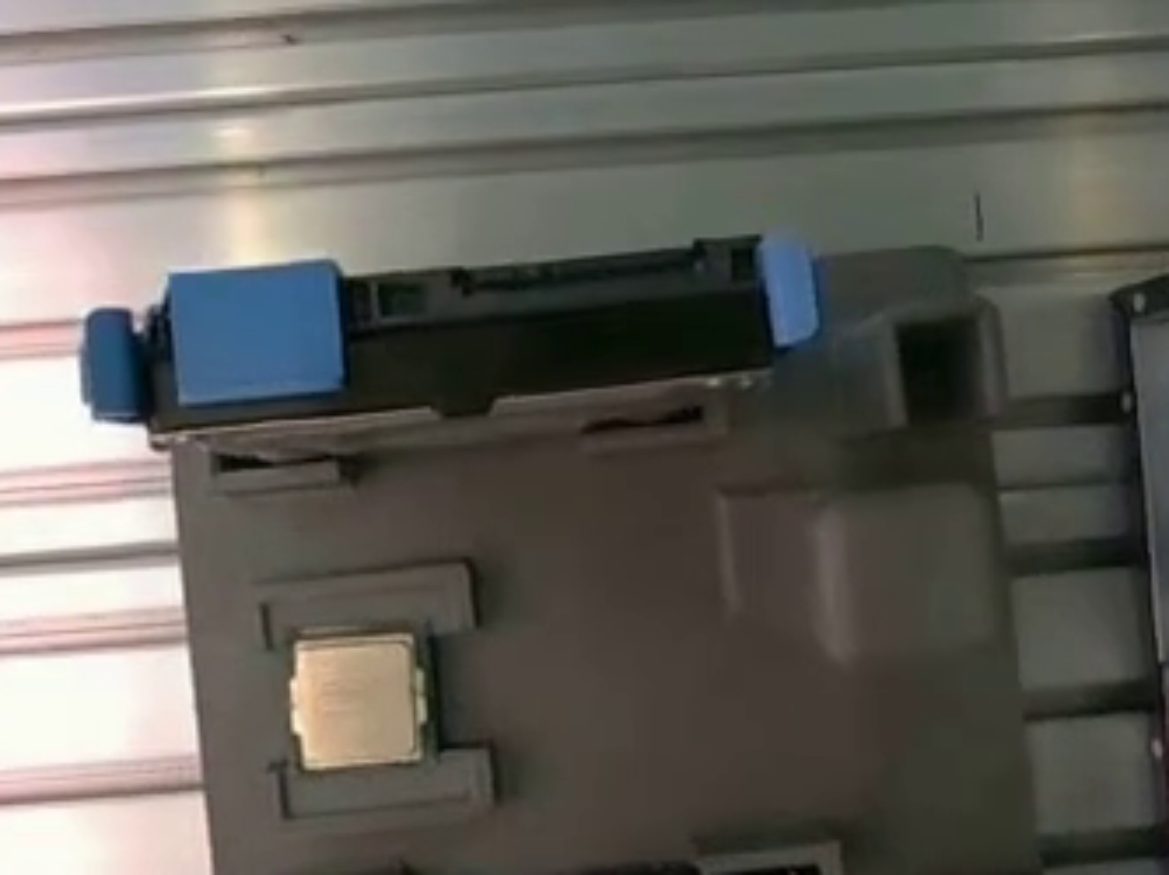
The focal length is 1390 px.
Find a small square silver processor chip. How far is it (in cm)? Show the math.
Position in the image: (355, 684)
Opposite edges: (351, 634), (363, 763)
Span in pixels = √((363 - 351)² + (763 - 634)²) = 130 px
Physical span ≈ 3.3 cm
Depth = focal length · physical span / span in pixels = 1390 · 3.3 / 130 = 35.3 cm
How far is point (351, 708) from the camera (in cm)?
35.1
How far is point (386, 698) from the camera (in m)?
0.352
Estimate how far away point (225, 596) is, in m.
0.363
